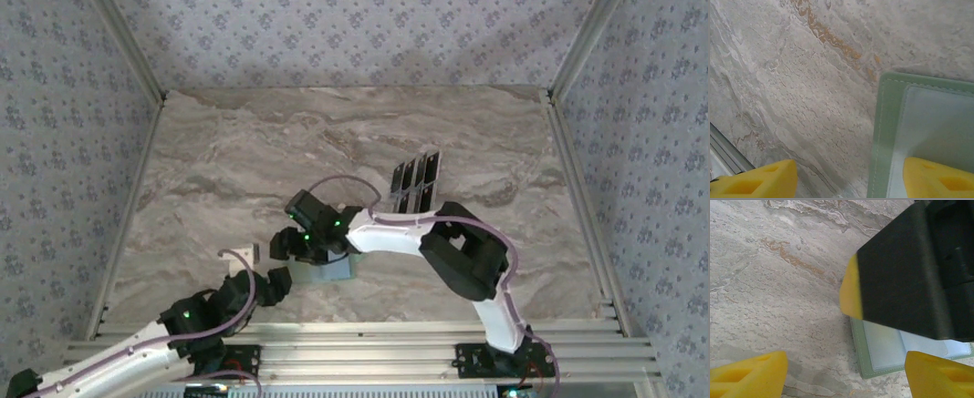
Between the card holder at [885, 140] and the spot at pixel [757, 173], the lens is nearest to the spot at pixel [757, 173].
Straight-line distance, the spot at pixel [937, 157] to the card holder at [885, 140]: 3 cm.
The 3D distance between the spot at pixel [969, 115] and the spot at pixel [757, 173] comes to 9 cm.
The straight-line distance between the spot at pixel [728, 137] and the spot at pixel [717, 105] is 6 cm.
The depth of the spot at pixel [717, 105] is 31 cm.
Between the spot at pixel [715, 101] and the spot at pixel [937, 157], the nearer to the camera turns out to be the spot at pixel [937, 157].
